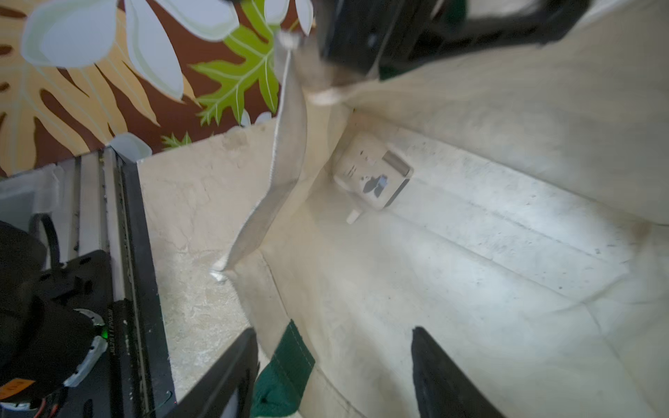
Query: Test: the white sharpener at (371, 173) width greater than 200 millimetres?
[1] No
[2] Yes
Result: 1
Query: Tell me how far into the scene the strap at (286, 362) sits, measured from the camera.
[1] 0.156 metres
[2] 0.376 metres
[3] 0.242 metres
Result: 1
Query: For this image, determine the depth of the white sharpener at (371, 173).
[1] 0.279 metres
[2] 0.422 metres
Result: 1
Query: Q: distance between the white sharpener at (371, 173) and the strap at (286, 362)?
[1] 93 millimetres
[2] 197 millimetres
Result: 2
